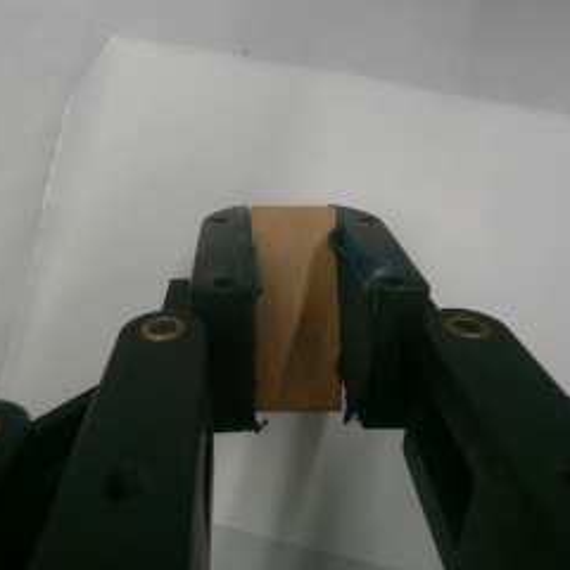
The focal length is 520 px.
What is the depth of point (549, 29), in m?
0.132
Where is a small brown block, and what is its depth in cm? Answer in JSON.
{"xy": [290, 229], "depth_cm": 9.9}
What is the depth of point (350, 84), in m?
0.129
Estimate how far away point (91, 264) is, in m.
0.120
